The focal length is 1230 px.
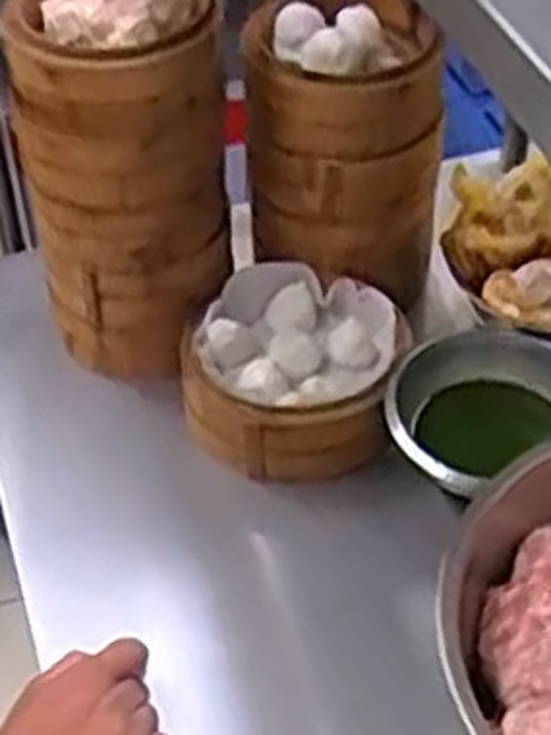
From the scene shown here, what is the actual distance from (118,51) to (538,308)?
1.138 ft

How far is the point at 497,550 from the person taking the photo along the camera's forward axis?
755mm

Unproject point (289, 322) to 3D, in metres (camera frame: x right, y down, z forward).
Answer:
(0.010, -0.033, 0.946)

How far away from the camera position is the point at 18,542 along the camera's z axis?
0.921 meters

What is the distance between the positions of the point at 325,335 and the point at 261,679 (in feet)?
0.856

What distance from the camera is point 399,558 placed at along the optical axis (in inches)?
34.56

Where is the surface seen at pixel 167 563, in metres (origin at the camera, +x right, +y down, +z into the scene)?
(-0.081, 0.147, 0.909)

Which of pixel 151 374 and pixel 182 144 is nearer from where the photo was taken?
pixel 182 144

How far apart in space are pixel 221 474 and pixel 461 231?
0.841 feet

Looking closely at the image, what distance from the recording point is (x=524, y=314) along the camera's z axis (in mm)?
913

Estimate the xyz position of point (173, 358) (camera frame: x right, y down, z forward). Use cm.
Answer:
(-8.1, -0.6, 97.0)

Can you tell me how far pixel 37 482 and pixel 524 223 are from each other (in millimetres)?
418

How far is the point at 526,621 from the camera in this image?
70.5 cm

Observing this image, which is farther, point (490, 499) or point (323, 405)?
point (323, 405)

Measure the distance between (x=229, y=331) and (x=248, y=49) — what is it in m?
0.199

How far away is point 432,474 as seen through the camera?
2.790 feet

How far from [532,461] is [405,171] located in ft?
0.881

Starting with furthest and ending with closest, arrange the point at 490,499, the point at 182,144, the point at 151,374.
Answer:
the point at 151,374 → the point at 182,144 → the point at 490,499

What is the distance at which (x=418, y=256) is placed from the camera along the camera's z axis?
1028 millimetres

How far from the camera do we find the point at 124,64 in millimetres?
806

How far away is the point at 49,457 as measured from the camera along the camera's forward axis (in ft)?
3.153

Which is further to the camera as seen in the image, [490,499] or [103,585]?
[103,585]

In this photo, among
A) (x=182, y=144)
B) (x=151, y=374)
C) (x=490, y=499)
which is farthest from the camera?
(x=151, y=374)
